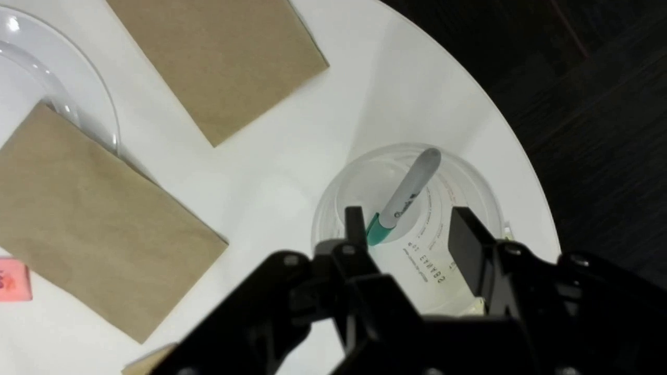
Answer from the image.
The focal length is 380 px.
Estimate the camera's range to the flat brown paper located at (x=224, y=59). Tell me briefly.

From the lens, the flat brown paper located at (x=224, y=59) is about 268 mm away.

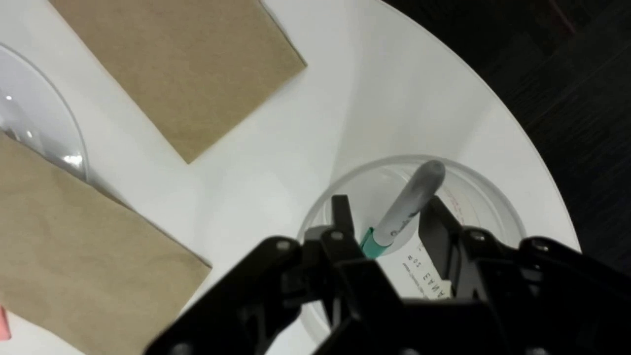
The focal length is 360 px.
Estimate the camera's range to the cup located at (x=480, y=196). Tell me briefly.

From the lens, the cup located at (x=480, y=196) is about 248 mm away.

